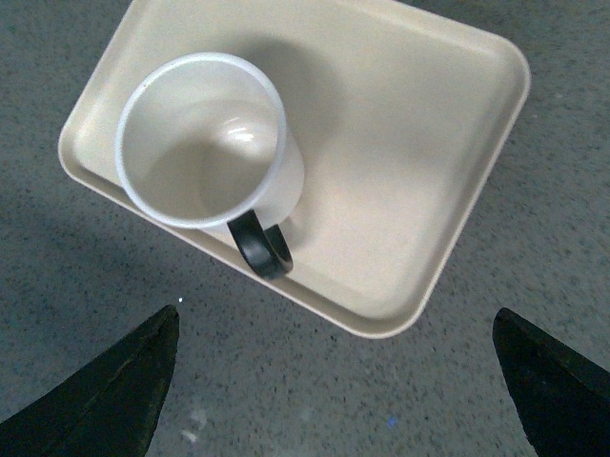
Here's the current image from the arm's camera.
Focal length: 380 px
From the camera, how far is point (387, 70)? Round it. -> 27 cm.
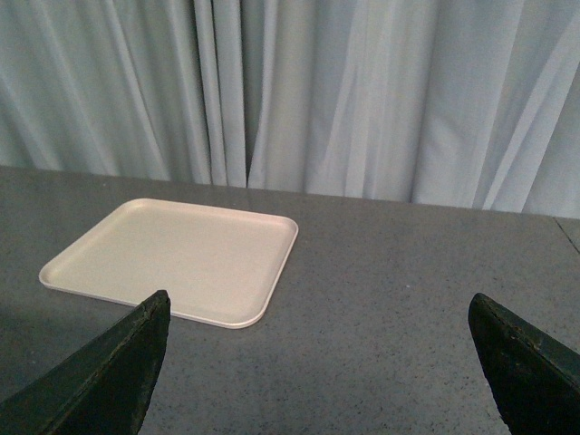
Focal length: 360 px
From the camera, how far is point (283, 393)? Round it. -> 33 cm.
